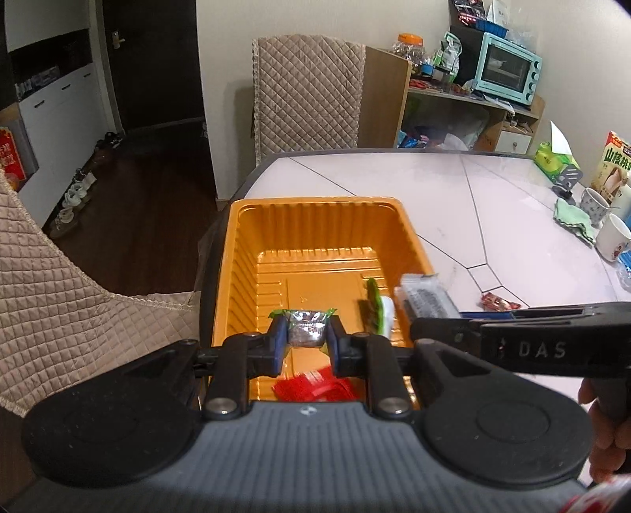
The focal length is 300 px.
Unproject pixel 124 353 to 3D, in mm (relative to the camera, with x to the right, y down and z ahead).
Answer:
(-440, 249, 572)

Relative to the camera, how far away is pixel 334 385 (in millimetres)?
238

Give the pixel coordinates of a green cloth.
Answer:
(571, 220)

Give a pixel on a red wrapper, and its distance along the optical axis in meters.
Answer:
(313, 385), 0.237 meters

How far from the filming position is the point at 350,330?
12.11 inches

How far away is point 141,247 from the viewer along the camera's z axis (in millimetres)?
1377

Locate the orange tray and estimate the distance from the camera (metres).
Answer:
[315, 220], 0.365 metres

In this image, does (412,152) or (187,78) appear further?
(187,78)

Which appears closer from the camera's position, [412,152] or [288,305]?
[288,305]

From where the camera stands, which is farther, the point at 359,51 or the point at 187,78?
the point at 187,78

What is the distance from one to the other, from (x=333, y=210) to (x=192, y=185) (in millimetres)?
1632

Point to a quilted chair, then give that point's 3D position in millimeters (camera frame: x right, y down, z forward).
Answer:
(308, 91), at (1, -606, 1015)

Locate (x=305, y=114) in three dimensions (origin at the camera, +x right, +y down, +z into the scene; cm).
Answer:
(-0.8, -53.0, 107.3)

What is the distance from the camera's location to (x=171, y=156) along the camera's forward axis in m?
2.042

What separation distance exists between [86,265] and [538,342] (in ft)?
5.750

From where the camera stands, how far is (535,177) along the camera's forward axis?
62.5 cm

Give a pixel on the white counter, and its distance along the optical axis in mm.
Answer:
(492, 197), 521 mm

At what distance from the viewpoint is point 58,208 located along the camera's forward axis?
58.46 inches

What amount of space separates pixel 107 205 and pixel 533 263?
215.6cm

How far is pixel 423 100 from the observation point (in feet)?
4.341

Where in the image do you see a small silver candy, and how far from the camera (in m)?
[305, 325], 0.141 m

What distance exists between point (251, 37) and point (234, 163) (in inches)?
25.66

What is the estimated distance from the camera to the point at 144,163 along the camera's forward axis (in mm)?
1996
